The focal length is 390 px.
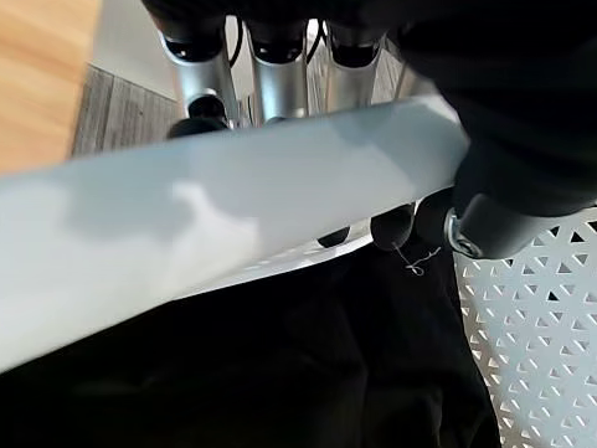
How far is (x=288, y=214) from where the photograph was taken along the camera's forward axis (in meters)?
0.089

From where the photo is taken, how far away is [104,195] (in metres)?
0.076

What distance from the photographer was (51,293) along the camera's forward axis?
7.0cm

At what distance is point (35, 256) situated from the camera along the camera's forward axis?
6.9cm

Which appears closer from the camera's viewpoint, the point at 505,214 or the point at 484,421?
the point at 505,214

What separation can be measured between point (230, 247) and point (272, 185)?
16 millimetres

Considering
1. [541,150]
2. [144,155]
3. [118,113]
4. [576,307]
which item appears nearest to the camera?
[541,150]

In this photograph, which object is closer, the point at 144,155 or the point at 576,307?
the point at 144,155

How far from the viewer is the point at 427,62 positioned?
2.48 inches

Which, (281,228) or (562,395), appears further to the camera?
(562,395)

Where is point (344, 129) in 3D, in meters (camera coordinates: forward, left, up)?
(0.096, -0.011, 0.024)

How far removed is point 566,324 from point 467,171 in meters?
0.170

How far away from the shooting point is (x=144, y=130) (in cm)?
88.3

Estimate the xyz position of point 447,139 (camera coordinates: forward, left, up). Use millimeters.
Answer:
(103, -41, 23)

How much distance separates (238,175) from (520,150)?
0.056 metres

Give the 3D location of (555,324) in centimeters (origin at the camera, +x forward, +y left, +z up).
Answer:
(21.0, -14.8, -5.8)

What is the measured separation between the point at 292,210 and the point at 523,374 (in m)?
0.228

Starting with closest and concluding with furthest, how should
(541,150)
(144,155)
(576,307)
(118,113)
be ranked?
(541,150), (144,155), (576,307), (118,113)

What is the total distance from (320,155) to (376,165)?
15 millimetres

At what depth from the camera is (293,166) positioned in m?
0.088

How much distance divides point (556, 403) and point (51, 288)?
268 mm

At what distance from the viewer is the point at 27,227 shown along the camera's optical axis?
69 millimetres

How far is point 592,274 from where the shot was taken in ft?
0.614
